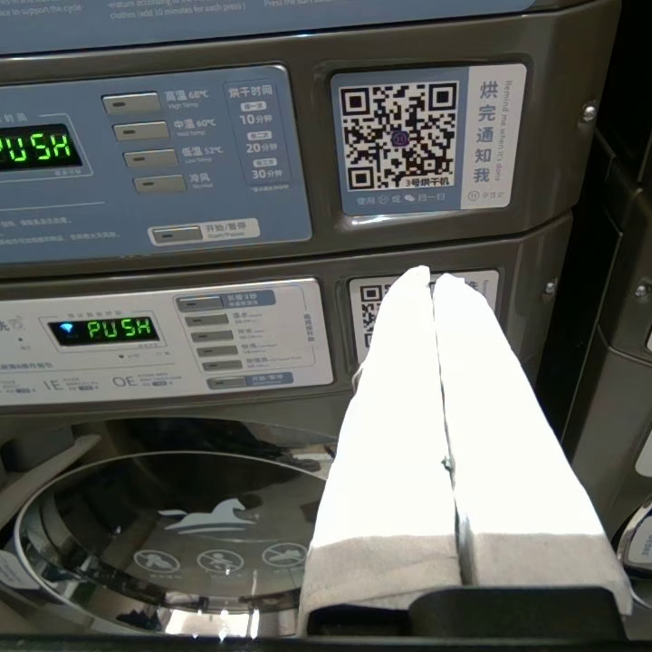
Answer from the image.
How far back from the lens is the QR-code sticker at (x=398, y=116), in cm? 31 centimetres
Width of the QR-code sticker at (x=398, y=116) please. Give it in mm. 61 millimetres
